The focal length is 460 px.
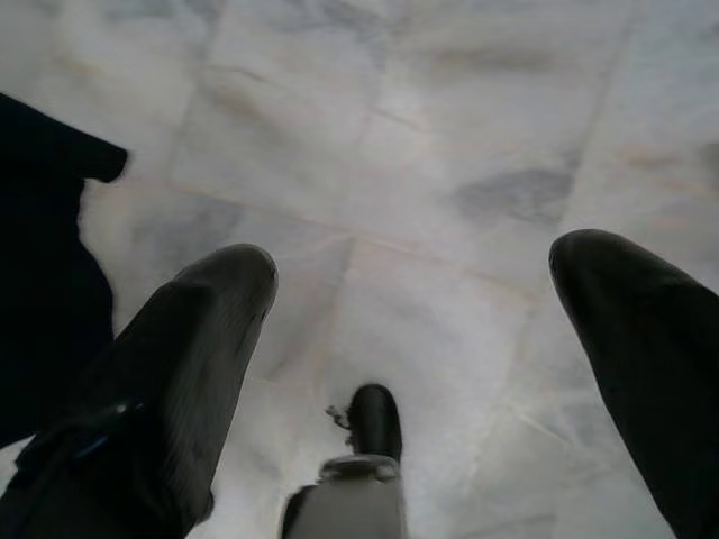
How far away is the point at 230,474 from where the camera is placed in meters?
0.632

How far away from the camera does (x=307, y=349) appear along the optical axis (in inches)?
25.20

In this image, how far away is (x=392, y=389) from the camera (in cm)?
62.6

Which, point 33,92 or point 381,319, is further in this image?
point 33,92

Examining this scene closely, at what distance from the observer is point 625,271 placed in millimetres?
80

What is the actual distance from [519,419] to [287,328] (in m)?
0.347

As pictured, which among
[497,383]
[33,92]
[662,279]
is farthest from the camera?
[33,92]

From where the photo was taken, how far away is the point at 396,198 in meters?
0.652

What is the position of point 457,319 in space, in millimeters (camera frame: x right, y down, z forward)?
(133, 79, 631)

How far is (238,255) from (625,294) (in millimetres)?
71

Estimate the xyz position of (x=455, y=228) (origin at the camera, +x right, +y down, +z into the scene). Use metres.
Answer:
(0.132, -0.050, 0.642)

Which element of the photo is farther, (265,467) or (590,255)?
(265,467)

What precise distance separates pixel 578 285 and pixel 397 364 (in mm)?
558

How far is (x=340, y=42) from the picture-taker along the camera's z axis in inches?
26.69

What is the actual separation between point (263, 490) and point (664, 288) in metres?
0.666

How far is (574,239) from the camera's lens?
10.1cm

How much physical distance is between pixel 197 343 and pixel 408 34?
711mm

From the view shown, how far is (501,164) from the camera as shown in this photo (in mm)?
646

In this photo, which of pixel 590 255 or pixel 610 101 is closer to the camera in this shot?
pixel 590 255

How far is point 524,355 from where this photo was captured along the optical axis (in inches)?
24.43

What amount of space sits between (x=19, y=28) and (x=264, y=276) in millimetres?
1080

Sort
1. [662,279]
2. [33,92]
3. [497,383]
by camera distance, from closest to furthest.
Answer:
[662,279] < [497,383] < [33,92]

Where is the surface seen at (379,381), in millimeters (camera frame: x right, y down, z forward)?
(23, 165, 629)
